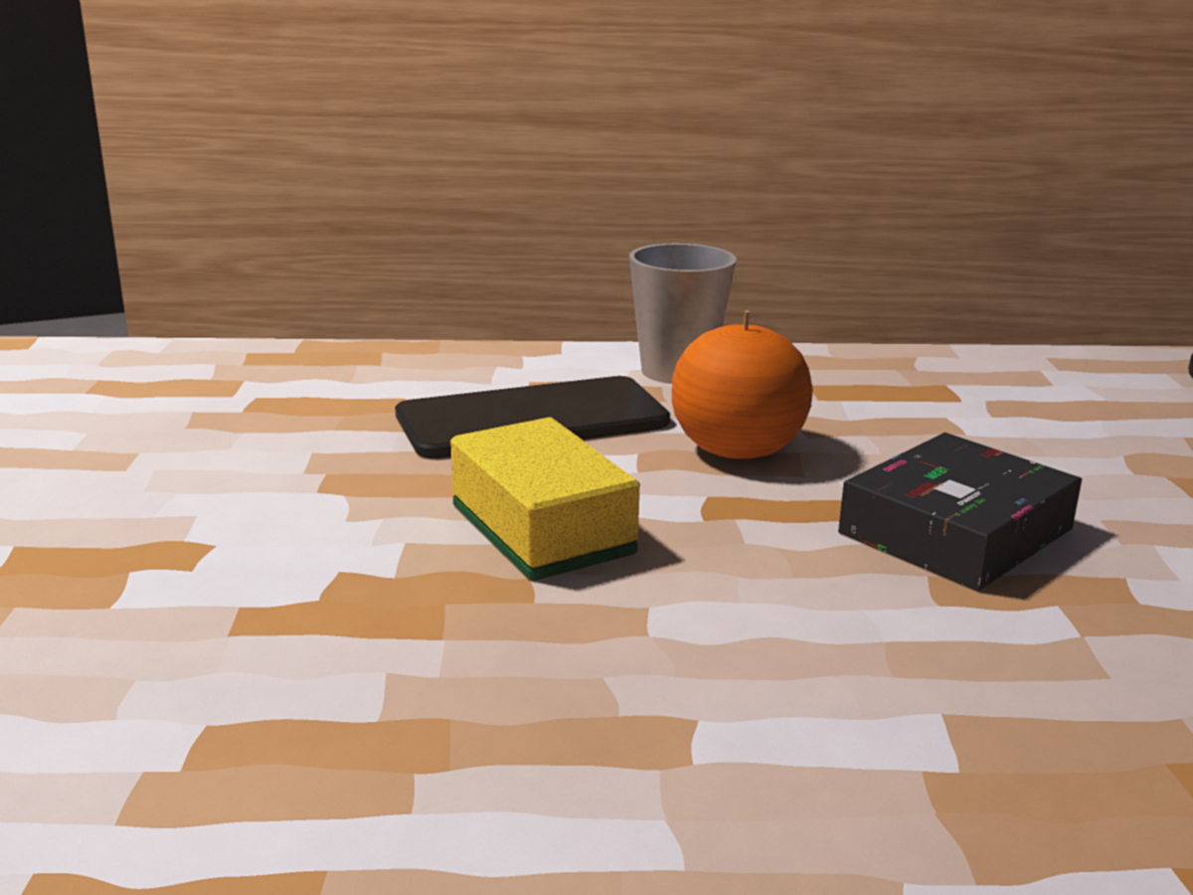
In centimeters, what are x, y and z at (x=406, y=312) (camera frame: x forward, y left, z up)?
(114.8, 17.8, 12.6)

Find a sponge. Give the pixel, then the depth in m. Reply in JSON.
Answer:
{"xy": [545, 497], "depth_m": 0.534}

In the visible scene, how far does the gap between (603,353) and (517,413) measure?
0.451 feet

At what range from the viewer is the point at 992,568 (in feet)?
1.78

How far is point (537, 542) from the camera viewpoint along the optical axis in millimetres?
535

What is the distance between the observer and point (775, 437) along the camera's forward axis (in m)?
0.64

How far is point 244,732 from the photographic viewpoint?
1.447 ft

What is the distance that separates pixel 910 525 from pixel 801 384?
112 mm

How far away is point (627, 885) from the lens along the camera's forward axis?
0.38 meters

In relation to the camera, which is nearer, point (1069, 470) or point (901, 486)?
point (901, 486)

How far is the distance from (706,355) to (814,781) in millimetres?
271

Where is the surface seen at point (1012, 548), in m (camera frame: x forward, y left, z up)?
(0.552, -0.187, -0.045)

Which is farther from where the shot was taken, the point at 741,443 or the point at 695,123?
the point at 695,123

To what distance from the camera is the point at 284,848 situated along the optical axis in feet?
1.27

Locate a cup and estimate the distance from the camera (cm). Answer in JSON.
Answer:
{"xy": [677, 300], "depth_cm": 74.0}

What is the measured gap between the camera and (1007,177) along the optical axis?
3.641ft

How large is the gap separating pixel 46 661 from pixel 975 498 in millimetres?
402

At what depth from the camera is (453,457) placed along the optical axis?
0.59 m

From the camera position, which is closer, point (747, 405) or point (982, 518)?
point (982, 518)
